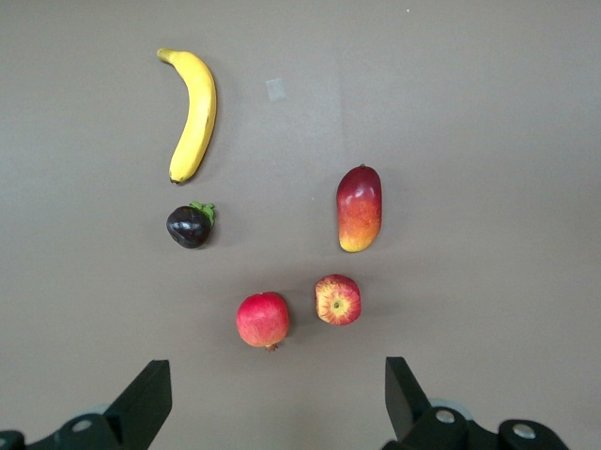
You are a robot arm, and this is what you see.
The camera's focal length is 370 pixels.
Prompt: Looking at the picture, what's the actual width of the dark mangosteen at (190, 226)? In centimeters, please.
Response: 6.4 centimeters or so.

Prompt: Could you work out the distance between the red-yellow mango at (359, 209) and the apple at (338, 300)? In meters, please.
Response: I get 0.127 meters.

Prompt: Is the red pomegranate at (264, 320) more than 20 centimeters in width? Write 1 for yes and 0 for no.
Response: 0

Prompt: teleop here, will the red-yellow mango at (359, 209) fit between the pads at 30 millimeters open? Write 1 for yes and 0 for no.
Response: 0

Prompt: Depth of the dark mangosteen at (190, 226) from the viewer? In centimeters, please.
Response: Roughly 50.4 centimeters from the viewpoint.

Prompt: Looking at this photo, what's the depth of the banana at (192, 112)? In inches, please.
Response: 19.5 inches or so.

